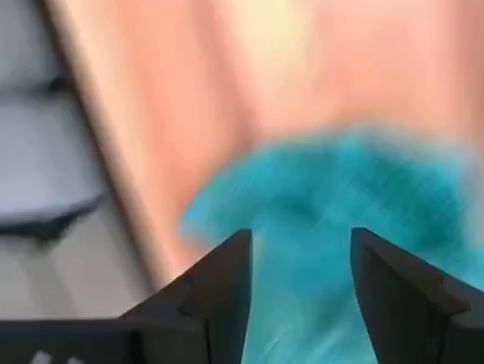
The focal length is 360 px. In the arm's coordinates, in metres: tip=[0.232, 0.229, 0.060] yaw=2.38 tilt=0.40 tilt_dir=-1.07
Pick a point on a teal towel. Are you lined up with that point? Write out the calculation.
Teal towel: at (354, 204)
Spot straight below the gripper: (346, 190)
Offset right in the picture ≈ 0.004 m
Offset up in the picture ≈ -0.006 m
Picture right, in the arm's axes = (cos(yaw), sin(yaw)) = (cos(2.38), sin(2.38)) = (-0.724, 0.690)
Picture up, in the arm's axes = (-sin(yaw), cos(yaw)) = (-0.690, -0.724)
Move = offset right × picture right + offset up × picture up = 0.004 × (-0.724, 0.690) + (-0.006) × (-0.690, -0.724) = (0.001, 0.007) m
New position = tip + move = (0.232, 0.229) + (0.001, 0.007) = (0.233, 0.236) m
Distance to move = √(0.001² + 0.007²) = 0.007 m
Lined up (within 0.02 m)? 0.007 < 0.02, so yes
